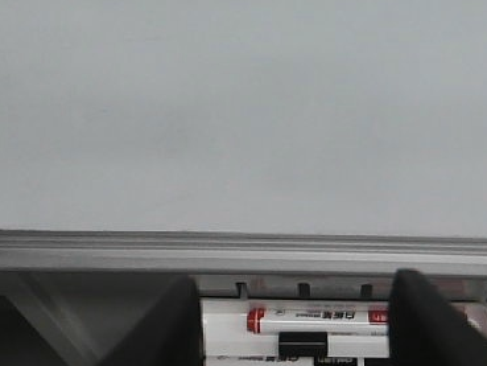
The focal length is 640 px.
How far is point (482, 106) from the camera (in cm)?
26.1
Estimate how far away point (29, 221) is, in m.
0.297
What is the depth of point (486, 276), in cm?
28.4
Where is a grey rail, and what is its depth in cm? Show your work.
Pixel: (293, 253)
Endpoints: (292, 270), (293, 236)
Size in the image = sqrt((293 - 292)^2 + (270 - 236)^2) = 34 px
True size ≈ 1.5 cm
Depth = focal length * true size / size in the image = 640 * 1.5 / 34 = 28.2 cm
